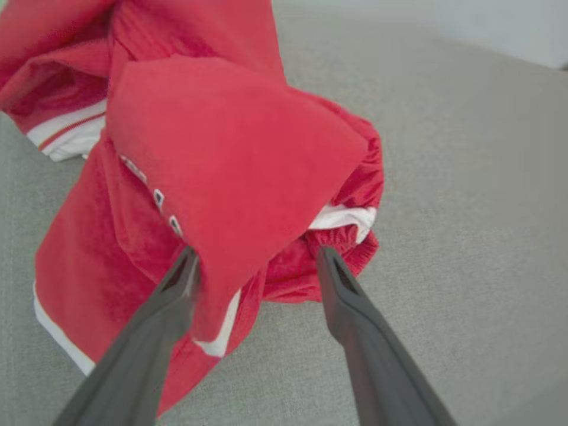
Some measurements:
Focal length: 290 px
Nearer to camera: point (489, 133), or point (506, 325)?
point (506, 325)
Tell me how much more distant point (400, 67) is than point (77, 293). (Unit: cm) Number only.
18.5
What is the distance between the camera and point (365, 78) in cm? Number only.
29.5
